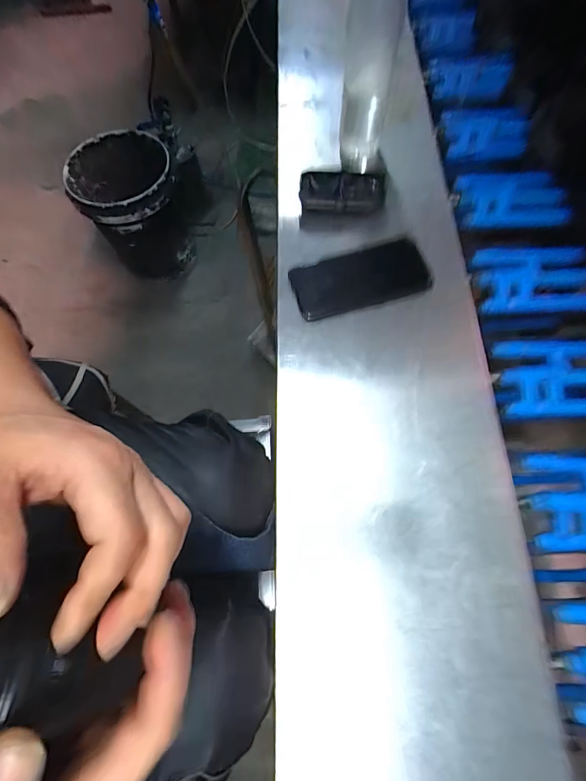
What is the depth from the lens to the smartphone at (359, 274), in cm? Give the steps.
Edge pixels: (295, 297), (424, 261)
Physical span parallel to the image plane ≈ 16.0 cm
Apparent span = sqrt((424 - 295)^2 + (297 - 261)^2) = 134 px
Focal length ≈ 350 px
Depth = focal length * physical span / apparent span = 350 * 16.0 / 134 = 41.8 cm
